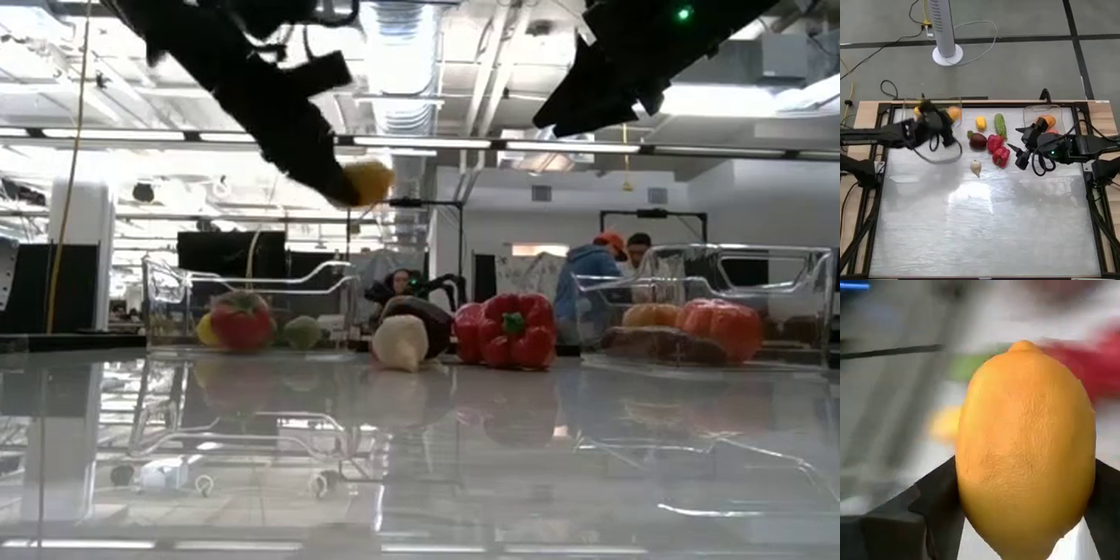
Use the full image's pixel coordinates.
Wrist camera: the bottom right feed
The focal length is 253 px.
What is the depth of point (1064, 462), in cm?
7.4
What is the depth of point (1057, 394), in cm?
7.7
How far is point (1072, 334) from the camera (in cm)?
32.6
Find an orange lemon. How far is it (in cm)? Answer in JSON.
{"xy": [1026, 451], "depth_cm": 7.4}
